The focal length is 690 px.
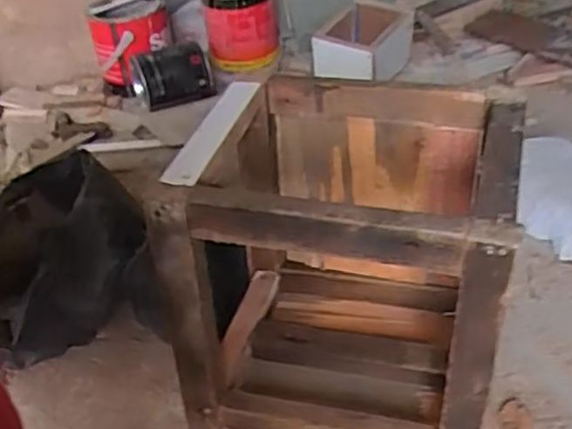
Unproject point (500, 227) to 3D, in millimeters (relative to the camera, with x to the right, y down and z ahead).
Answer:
(133, 8, 429)

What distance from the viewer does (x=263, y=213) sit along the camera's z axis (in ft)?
1.526

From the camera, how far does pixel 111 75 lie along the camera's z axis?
4.458 feet

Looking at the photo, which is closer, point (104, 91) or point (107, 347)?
point (107, 347)

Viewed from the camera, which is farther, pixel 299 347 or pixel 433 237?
pixel 299 347

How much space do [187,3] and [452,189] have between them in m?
1.085

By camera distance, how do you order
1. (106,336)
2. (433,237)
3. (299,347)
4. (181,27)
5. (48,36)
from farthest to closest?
(181,27) > (48,36) > (106,336) > (299,347) > (433,237)

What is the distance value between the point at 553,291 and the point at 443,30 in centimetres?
84.8

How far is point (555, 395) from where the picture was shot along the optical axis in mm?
730

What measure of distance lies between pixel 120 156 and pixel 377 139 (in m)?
0.709

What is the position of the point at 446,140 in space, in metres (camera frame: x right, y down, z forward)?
(0.140, -0.064, 0.607)

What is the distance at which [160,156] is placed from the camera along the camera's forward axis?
1239 millimetres

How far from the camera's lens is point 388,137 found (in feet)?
2.041

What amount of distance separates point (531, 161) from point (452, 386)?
570 millimetres

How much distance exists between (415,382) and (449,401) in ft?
0.380

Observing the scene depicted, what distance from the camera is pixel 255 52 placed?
1.418m

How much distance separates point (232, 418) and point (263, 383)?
0.083m

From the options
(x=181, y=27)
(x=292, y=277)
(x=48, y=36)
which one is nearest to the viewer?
(x=292, y=277)

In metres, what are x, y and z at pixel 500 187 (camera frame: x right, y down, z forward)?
(0.144, -0.018, 0.466)

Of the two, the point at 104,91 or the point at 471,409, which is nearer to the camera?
the point at 471,409

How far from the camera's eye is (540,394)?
735 millimetres

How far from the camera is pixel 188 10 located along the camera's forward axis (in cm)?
155.6

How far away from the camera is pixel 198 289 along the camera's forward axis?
0.516 metres
